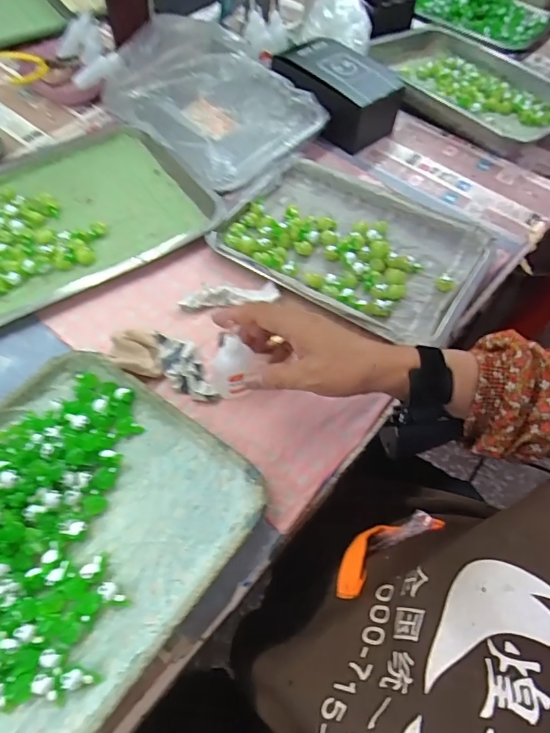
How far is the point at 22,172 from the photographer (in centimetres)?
65.1

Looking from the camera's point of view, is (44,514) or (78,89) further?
(78,89)

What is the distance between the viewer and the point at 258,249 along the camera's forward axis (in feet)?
1.917

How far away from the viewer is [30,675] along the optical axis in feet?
1.167

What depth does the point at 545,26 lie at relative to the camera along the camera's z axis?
930 millimetres

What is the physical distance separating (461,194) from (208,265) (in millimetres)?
362

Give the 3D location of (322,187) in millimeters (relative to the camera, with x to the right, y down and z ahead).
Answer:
(62, -237, 647)

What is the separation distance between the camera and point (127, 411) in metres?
0.475

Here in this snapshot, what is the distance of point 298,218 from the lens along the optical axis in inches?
23.75

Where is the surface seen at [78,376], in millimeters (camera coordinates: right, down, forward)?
(-197, 10, 491)

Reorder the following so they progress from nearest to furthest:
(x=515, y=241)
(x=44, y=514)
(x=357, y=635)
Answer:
1. (x=357, y=635)
2. (x=44, y=514)
3. (x=515, y=241)

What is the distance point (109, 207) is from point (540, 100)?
0.700 metres

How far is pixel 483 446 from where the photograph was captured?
0.422 m

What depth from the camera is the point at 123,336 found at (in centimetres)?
51.7

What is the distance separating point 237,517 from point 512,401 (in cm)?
25.1

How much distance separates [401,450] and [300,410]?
0.107 m

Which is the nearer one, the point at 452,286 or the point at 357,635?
the point at 357,635

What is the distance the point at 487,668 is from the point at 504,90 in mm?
854

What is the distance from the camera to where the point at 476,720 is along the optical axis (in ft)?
0.829

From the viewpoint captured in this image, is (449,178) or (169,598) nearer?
(169,598)

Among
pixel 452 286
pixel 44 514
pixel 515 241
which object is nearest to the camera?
pixel 44 514

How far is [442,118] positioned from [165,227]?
0.442m

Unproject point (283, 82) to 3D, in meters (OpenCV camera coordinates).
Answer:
(0.012, -0.389, 0.669)
